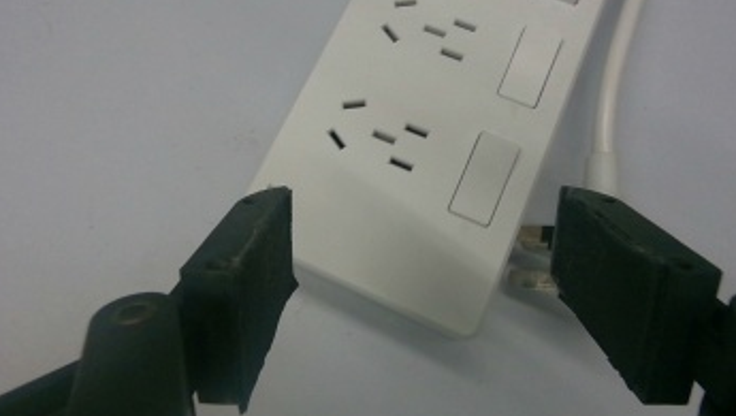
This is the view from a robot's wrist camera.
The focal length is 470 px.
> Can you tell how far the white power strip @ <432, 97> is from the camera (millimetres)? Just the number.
155
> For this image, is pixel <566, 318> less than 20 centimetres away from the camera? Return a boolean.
true
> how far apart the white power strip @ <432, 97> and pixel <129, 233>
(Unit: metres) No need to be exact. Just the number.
0.13
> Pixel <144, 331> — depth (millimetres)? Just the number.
63
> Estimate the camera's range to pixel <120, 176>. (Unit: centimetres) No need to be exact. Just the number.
19
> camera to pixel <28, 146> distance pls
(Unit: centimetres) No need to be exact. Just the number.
19
